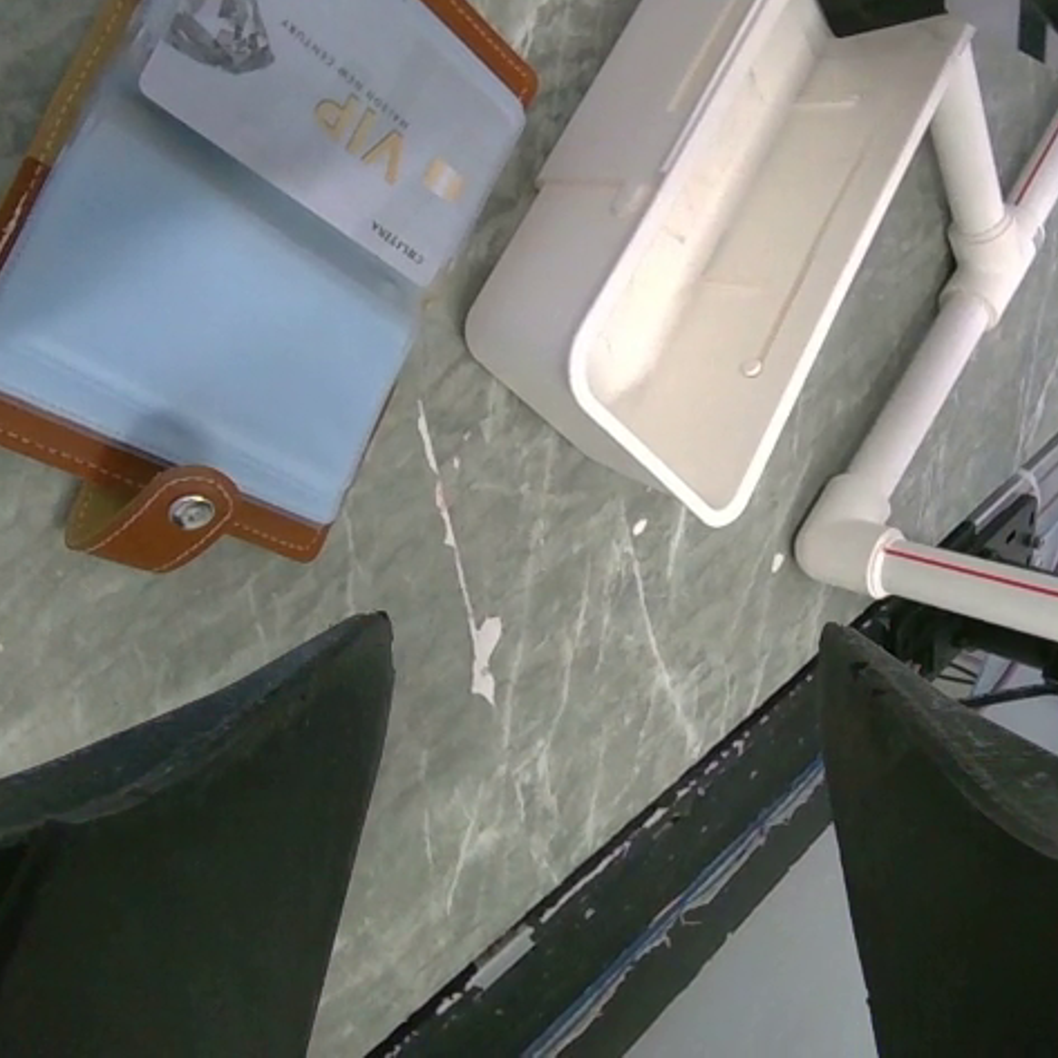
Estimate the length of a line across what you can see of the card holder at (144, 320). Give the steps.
Real size ≈ 9.7 cm
Edge pixels: (1, 206), (383, 403)
Size in the image = √((383 − 1)² + (403 − 206)²) = 430 px
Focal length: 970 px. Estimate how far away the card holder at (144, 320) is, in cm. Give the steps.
Distance from the camera = focal length × real size ÷ size in the image = 970 × 9.7 ÷ 430 = 21.9 cm
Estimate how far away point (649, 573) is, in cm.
39.6
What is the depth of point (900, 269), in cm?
48.5
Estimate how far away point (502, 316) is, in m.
0.284
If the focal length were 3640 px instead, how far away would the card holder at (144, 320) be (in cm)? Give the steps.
Distance from the camera = focal length × real size ÷ size in the image = 3640 × 9.7 ÷ 430 = 82.1 cm
